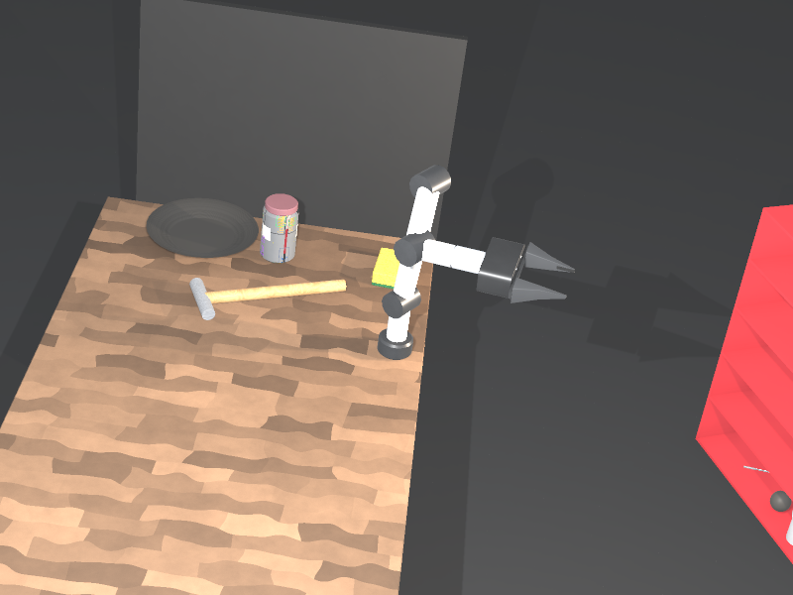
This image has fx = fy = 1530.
I want to know how far the point at [485, 288] is from the camera. Measure in metres. Round it.
Its depth is about 2.6 metres.
Give me the depth of the plate near [202, 227]. Measure in metres. Round it.
I'd estimate 3.3 metres.
How far would I have to move to get from the plate near [202, 227] to the jar near [279, 228] in a straight line? Measure in metres. Round it.
About 0.2 metres.
Can you tell how far the hammer near [258, 293] is from the camera? Measure in metres. Round it.
3.1 metres or so.
How far does the point at [288, 235] lie from the point of view of this shot? Measure in metres. Round it.
About 3.1 metres.
What is the depth value of the jar near [279, 228]? Measure in metres. Round it.
Close to 3.1 metres.
Length of the straight line joining the point at [658, 74] and the point at [288, 235]? Measure in metres. Round it.
approx 3.6 metres
